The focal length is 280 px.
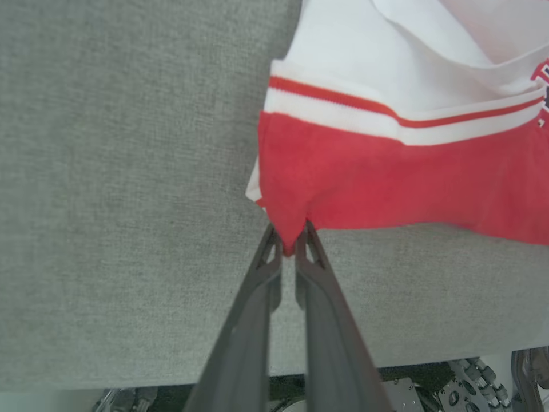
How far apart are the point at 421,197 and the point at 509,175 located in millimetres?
63

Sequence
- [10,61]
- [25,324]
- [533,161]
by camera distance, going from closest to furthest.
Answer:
[10,61], [25,324], [533,161]

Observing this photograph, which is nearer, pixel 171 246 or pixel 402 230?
pixel 171 246

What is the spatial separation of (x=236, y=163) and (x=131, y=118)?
43 millimetres

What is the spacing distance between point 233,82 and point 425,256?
0.456 feet

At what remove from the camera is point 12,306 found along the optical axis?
0.371 ft

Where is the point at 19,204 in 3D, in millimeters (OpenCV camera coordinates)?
(-97, -1, 106)

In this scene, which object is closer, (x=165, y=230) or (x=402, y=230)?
(x=165, y=230)

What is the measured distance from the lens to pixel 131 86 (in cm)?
10.3

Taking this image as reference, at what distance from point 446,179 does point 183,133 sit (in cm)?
12.2

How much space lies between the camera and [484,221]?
0.15 meters

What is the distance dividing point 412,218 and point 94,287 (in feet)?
0.48

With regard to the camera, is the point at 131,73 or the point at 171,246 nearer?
the point at 131,73

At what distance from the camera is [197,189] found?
120 mm

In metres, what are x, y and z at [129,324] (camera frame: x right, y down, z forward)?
(-0.065, 0.053, 0.128)

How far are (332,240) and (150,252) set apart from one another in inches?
3.33

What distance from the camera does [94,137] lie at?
0.343 ft

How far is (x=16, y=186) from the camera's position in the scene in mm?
104

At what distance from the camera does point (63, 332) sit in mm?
121

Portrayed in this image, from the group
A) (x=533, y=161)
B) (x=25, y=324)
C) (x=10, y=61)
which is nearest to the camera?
(x=10, y=61)

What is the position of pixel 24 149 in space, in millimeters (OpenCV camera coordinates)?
(-91, -21, 101)

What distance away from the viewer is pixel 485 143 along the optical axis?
0.13m

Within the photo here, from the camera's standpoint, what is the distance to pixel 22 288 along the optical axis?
11.3 cm
